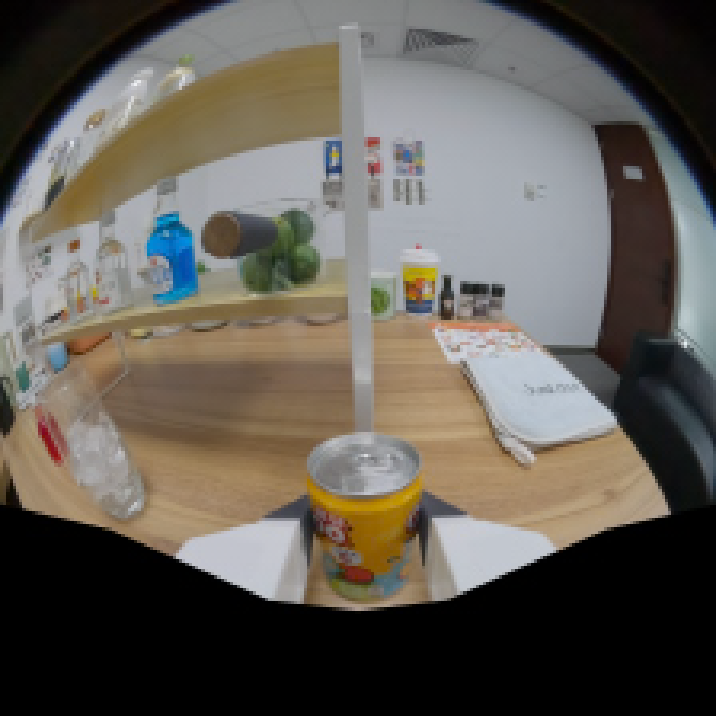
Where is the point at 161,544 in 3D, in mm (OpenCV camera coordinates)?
(-159, 150, 141)

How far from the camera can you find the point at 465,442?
258 millimetres

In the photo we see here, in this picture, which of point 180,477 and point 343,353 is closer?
point 180,477

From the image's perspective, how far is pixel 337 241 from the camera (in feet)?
5.93

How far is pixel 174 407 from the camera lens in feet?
1.04

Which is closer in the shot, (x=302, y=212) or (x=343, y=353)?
(x=302, y=212)

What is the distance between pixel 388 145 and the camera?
4.862ft

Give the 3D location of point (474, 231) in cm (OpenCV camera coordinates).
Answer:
(83.1, -91.7, 172.2)

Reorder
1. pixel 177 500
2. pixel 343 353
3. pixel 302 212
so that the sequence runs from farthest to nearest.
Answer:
1. pixel 343 353
2. pixel 177 500
3. pixel 302 212

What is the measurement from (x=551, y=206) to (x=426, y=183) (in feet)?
3.51

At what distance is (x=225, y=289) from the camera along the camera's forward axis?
7.46 inches

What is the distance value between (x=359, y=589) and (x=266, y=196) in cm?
211.4

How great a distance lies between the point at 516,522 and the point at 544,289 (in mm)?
2312

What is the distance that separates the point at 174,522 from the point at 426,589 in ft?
0.67

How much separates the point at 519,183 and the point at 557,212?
1.390ft

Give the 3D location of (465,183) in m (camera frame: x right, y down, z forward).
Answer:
(0.752, -1.242, 1.571)

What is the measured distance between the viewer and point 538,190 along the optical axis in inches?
59.22

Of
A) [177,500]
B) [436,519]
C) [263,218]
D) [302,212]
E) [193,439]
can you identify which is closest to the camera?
[436,519]

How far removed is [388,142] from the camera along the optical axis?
1470mm

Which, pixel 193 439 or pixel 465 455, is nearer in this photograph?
pixel 465 455

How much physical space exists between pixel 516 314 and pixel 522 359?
1.93 meters

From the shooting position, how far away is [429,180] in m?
1.58

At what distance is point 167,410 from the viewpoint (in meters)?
0.31
